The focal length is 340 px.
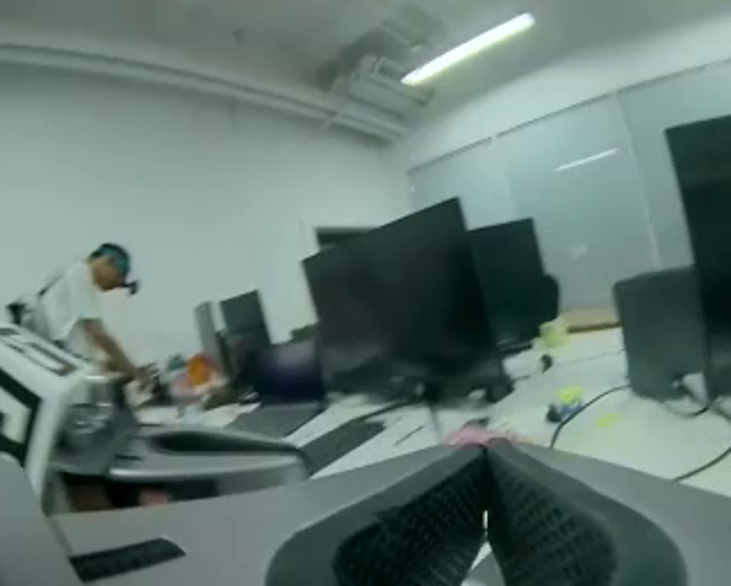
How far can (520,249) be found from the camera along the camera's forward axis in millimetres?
1089

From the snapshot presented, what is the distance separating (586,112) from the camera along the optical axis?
257.7cm

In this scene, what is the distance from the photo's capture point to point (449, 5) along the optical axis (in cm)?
269.9

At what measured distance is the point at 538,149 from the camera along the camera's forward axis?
300.5cm

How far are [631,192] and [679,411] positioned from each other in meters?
2.852

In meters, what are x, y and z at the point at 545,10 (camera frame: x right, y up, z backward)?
(1.702, 3.087, -2.677)

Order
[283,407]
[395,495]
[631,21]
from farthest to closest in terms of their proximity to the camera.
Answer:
1. [631,21]
2. [283,407]
3. [395,495]

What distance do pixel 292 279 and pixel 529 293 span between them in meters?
2.599

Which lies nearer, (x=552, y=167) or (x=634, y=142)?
(x=634, y=142)

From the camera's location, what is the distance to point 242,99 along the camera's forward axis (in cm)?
324.8

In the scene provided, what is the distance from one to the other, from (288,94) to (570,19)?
2966 millimetres

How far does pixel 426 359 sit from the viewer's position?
2.382ft

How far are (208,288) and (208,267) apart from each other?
0.547ft

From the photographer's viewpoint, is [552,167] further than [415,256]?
Yes

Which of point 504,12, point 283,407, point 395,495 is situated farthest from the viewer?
point 504,12

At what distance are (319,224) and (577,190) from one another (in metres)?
2.621

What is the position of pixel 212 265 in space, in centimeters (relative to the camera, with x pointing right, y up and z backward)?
(-127.5, 21.3, -295.5)

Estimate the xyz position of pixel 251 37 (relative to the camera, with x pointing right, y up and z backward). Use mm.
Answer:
(-1246, 2369, -2960)

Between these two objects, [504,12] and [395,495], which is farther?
[504,12]

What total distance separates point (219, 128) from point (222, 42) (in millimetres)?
863

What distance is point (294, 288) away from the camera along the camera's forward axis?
337.9 cm

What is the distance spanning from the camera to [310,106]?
3.318 metres

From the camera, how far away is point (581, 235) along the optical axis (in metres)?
2.759
